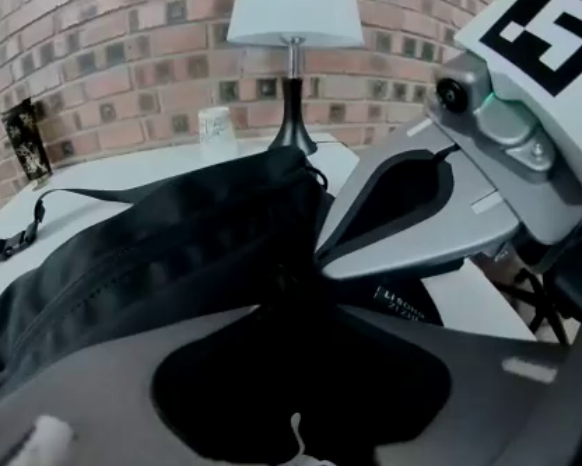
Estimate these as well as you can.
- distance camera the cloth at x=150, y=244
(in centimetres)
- 10.5 centimetres.
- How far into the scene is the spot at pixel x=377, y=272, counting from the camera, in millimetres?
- 100 millimetres.
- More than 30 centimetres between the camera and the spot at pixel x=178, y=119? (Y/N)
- Y.
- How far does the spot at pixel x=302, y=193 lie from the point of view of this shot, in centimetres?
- 17.2 centimetres.
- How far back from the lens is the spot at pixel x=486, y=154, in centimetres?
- 7.4 centimetres.
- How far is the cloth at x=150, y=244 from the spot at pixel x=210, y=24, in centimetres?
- 44.7 centimetres.
